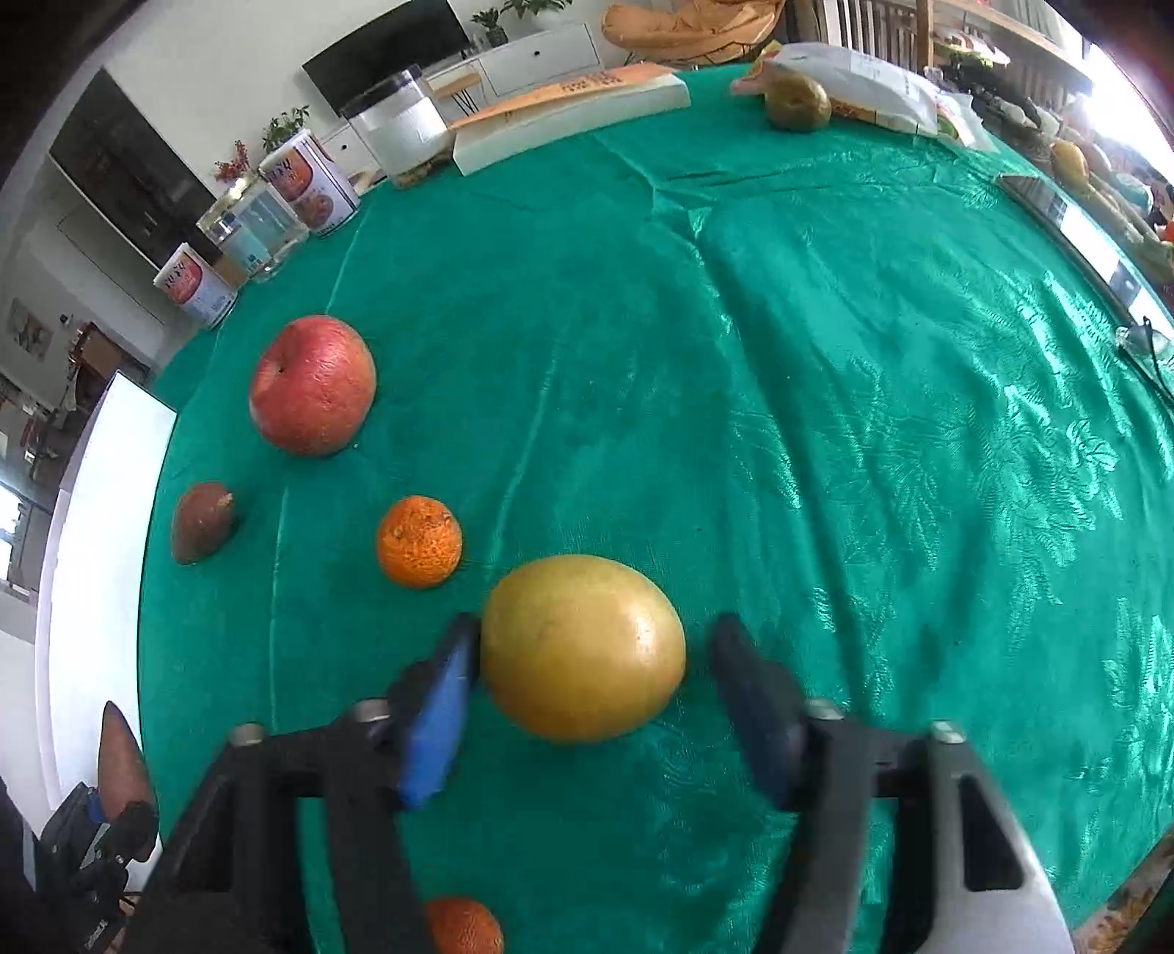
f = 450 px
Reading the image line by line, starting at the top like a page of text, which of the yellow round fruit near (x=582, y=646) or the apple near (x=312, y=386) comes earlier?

The apple.

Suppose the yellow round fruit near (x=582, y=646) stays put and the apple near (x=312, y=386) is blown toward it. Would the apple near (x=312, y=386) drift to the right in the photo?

Yes.

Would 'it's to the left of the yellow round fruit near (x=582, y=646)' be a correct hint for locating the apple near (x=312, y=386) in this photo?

Yes.

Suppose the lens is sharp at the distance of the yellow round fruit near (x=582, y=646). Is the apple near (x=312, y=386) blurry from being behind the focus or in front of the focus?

Behind the focus.

